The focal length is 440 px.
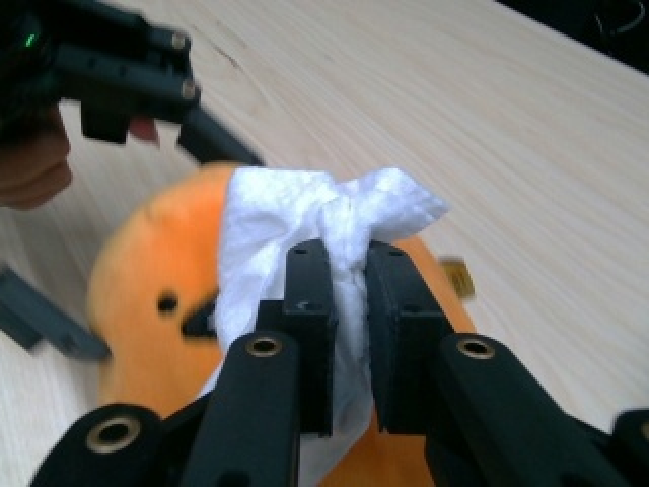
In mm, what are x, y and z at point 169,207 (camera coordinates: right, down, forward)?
(-45, -10, 125)

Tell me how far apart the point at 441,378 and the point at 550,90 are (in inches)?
16.32

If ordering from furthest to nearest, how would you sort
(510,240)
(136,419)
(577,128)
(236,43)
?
(236,43), (577,128), (510,240), (136,419)

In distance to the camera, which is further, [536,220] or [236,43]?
[236,43]

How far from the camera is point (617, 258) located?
0.922 ft

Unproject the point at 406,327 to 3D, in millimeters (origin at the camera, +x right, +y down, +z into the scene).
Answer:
(13, 14, 73)

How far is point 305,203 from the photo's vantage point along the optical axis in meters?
0.11

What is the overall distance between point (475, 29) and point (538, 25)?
80mm

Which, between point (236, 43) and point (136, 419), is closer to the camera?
point (136, 419)

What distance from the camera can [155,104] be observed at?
159 mm

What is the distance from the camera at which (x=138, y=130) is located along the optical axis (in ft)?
0.58

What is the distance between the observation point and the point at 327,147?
32.2 cm

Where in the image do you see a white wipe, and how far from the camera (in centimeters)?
(317, 218), 10.9 centimeters

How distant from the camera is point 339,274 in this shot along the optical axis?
0.10 m

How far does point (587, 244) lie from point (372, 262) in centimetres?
24.7

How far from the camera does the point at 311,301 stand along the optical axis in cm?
7.6

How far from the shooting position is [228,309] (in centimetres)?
9.6

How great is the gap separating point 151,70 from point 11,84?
4.5 cm

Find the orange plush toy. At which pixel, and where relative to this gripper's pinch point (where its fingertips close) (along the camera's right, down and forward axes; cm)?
(149, 264), offset (-5.0, -0.1, 0.3)
